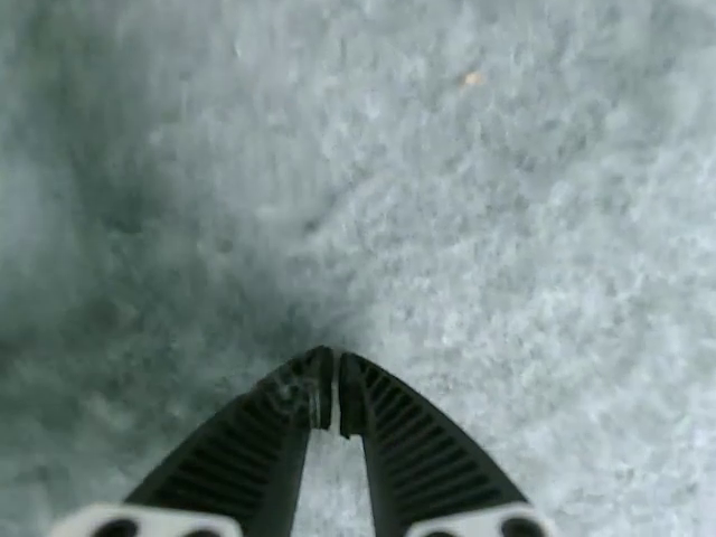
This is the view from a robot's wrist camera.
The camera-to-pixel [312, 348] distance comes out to 123 mm.
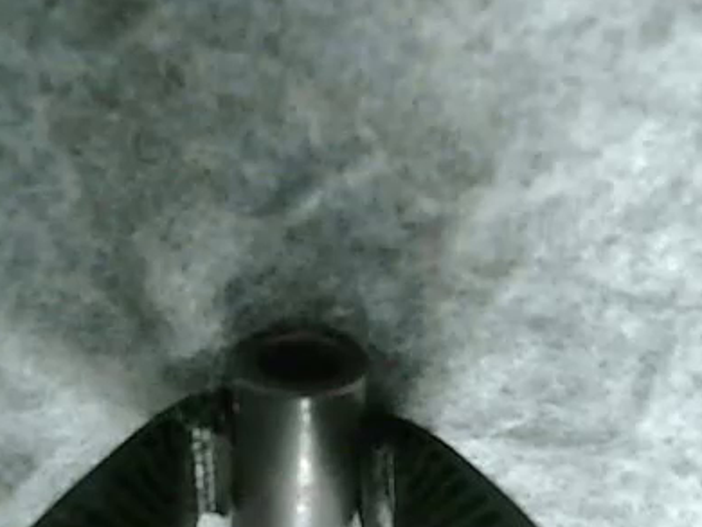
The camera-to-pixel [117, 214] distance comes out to 129 mm.
